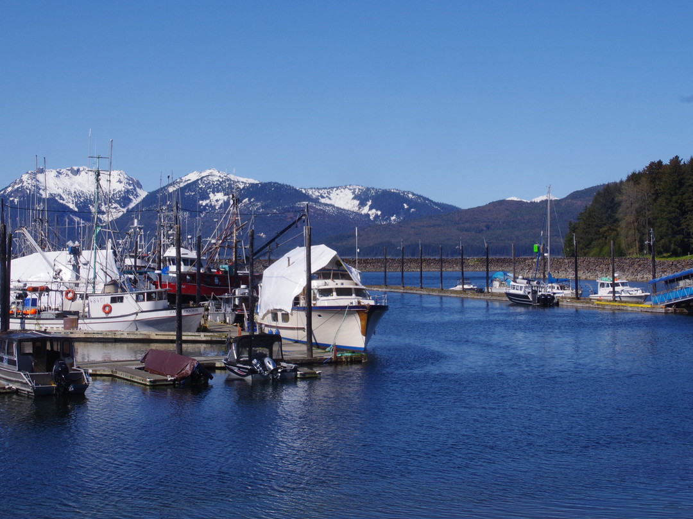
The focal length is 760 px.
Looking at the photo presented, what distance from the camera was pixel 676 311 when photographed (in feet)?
254

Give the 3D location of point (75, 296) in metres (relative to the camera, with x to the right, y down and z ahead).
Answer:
(-20.77, 2.83, 58.06)

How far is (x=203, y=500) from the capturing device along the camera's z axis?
20734 millimetres

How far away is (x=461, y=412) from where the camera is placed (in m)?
31.2

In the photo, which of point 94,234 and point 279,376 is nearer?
point 279,376

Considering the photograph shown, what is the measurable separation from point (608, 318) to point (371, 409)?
50725 millimetres

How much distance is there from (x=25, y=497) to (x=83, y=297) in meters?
38.7

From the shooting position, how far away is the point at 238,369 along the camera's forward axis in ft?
121

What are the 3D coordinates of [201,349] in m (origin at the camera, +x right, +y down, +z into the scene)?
(-9.33, 5.81, 48.88)

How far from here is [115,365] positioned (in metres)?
39.6

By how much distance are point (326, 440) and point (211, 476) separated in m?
5.24

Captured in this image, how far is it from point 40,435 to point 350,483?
12192mm

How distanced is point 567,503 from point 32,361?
78.2 ft

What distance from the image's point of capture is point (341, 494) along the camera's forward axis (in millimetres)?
21266

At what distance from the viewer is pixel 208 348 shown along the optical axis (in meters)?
49.7

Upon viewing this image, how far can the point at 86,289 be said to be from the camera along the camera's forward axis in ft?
187

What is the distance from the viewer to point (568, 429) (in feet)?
93.0

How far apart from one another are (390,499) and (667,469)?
8.93m

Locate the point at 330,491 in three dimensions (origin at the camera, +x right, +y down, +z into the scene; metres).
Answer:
(-0.45, 6.58, 21.55)

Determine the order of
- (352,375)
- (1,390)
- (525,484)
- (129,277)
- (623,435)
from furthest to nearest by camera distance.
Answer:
(129,277) > (352,375) > (1,390) > (623,435) > (525,484)

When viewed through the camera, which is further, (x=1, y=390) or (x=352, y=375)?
(x=352, y=375)

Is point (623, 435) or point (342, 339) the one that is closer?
point (623, 435)

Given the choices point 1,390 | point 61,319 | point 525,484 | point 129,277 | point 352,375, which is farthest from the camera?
point 129,277
